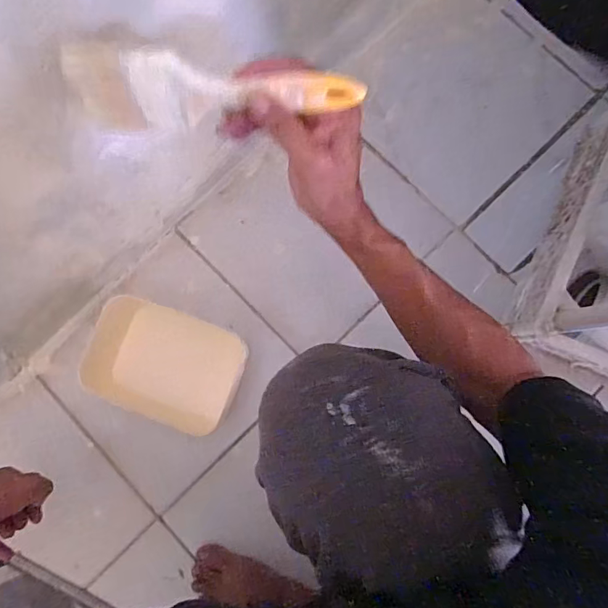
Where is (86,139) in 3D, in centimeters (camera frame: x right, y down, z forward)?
(-20.9, -15.8, 45.7)

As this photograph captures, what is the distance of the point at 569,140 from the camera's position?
0.655m

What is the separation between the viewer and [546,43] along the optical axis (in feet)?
2.271

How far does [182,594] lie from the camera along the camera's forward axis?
631mm

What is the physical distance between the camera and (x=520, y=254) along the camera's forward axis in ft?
2.182

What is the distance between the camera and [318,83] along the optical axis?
318 millimetres

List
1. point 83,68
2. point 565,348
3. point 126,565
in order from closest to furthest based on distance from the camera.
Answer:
point 83,68 → point 565,348 → point 126,565

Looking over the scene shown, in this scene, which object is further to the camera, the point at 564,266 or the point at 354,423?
the point at 564,266

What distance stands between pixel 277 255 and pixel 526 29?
1.616 feet

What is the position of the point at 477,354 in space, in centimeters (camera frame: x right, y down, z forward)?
(14.6, 4.2, 40.2)

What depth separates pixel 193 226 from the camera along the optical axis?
0.706 m

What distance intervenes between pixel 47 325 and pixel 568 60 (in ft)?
2.737

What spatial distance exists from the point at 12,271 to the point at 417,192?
0.531m

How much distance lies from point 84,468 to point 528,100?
81.6cm

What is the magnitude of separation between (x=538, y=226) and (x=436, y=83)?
253 millimetres

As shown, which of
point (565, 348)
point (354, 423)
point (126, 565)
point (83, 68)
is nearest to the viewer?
point (354, 423)

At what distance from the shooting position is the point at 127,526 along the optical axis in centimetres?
65.5

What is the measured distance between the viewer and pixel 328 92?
321 mm

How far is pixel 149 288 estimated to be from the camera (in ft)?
2.270

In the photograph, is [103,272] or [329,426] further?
[103,272]

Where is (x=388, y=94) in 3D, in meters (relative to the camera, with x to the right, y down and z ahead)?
(0.125, -0.308, 0.703)

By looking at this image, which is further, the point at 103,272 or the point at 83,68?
the point at 103,272

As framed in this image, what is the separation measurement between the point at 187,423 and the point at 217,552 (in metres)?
0.170
